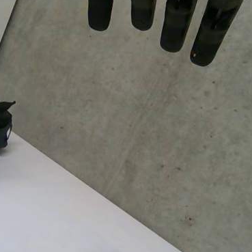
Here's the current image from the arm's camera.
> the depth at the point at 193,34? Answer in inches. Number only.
26.0
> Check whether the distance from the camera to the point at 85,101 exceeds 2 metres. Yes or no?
no
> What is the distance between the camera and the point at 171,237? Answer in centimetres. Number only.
66.3
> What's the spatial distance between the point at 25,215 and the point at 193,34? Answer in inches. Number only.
21.4
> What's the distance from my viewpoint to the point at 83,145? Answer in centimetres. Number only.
76.0
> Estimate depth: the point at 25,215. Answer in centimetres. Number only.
46.9
